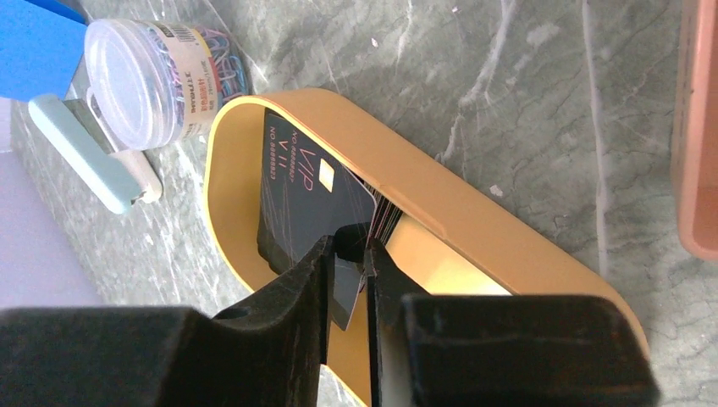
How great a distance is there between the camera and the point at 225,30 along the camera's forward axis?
0.20 metres

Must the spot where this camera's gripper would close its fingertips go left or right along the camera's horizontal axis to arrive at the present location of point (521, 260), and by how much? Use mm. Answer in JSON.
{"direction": "right", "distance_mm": 54}

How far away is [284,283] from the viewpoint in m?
0.10

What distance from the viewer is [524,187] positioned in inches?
5.25

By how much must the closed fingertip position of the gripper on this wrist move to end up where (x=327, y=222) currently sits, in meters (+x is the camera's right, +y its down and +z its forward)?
(-0.011, -0.010, 0.010)

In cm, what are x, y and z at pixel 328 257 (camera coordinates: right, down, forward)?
(-1.2, 1.9, 12.5)

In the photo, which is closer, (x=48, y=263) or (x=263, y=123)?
(x=263, y=123)

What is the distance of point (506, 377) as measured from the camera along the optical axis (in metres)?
0.03

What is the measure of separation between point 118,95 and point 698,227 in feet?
0.71

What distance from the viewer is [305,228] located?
0.17m

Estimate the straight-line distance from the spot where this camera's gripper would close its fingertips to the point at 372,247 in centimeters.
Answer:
2.0

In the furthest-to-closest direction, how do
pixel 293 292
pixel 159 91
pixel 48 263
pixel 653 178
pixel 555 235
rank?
pixel 48 263 → pixel 159 91 → pixel 555 235 → pixel 653 178 → pixel 293 292

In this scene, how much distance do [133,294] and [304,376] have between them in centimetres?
49.6

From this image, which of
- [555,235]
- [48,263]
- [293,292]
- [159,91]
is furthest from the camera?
[48,263]

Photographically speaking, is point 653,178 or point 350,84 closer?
point 653,178

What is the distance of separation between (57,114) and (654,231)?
369mm

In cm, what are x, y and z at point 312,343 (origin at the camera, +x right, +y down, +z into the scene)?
(-1.2, 3.2, 8.1)

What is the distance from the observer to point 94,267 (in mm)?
537

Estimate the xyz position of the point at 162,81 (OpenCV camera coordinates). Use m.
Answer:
(-0.090, -0.053, 0.162)

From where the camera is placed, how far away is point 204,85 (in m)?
0.18

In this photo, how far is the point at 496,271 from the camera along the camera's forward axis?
0.10m

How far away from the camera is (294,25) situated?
16.9 centimetres

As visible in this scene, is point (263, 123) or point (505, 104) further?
point (263, 123)

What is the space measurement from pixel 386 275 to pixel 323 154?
64 millimetres

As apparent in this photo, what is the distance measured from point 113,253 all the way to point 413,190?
476mm

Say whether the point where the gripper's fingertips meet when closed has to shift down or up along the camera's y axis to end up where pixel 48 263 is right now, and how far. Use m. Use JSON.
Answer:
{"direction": "down", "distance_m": 0.080}

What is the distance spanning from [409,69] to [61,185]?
0.55m
